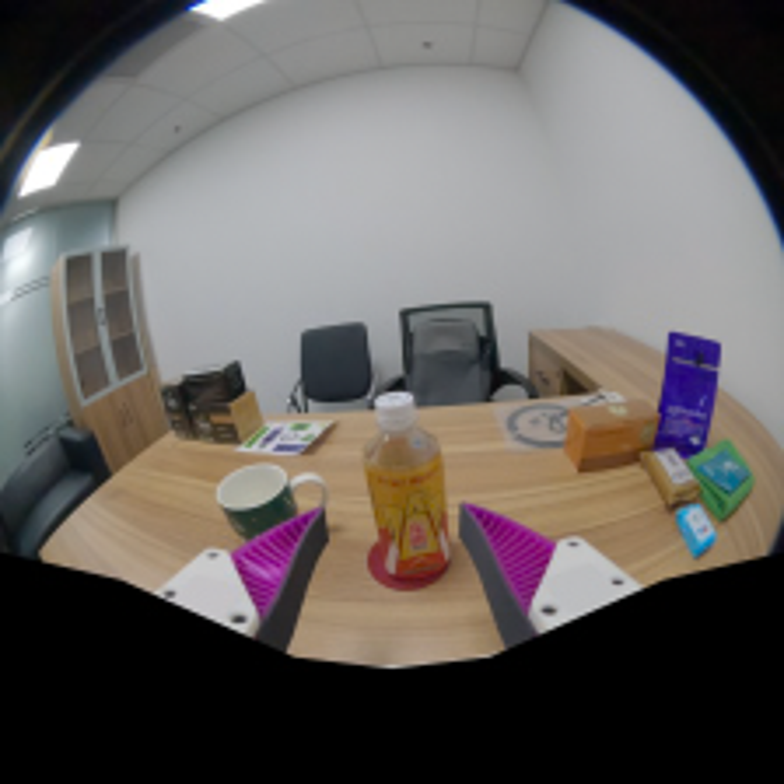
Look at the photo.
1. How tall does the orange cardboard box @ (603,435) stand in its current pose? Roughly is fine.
8 centimeters
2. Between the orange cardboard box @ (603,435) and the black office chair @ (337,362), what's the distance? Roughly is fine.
130 centimeters
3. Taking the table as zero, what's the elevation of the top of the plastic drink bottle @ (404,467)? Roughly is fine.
19 centimeters
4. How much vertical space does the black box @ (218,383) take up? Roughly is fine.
17 centimeters
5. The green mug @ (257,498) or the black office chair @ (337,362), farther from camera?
the black office chair
